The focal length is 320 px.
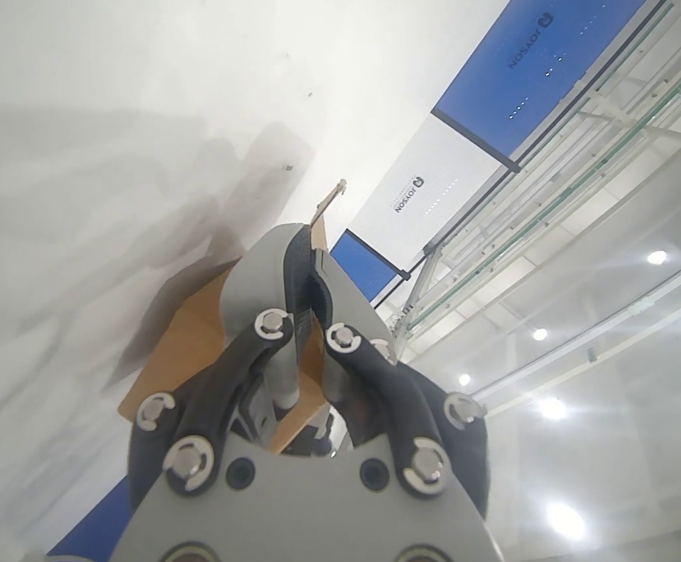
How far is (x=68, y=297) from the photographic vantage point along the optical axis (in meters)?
0.084

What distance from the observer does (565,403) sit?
4197 millimetres

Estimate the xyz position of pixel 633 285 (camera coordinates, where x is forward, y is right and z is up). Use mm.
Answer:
(3948, 3540, -62)

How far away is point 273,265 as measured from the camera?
11.3cm

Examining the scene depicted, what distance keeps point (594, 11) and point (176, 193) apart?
3.235 meters

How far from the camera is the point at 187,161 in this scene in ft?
0.289

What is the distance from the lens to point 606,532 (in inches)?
148.09

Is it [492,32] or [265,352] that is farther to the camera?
[492,32]

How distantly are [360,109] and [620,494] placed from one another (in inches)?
210.19

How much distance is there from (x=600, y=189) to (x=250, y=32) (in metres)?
5.821

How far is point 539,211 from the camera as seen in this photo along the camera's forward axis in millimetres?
4899

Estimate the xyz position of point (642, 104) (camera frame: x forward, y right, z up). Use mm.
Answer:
(3330, 3326, 1919)

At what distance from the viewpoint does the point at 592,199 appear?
456.4 centimetres

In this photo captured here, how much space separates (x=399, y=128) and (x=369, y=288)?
337.0cm

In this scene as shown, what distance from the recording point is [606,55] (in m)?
2.106

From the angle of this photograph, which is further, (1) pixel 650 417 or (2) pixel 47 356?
(1) pixel 650 417

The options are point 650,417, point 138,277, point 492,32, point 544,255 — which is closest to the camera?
point 138,277

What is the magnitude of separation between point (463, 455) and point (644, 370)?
16.222 ft

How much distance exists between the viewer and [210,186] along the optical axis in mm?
108

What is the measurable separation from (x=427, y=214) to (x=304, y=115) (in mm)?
3113

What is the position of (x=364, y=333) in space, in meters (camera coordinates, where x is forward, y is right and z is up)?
(0.101, 0.007, -0.016)

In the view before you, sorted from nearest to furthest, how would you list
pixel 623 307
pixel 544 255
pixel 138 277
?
pixel 138 277 < pixel 623 307 < pixel 544 255

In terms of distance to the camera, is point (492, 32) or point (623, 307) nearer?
point (492, 32)
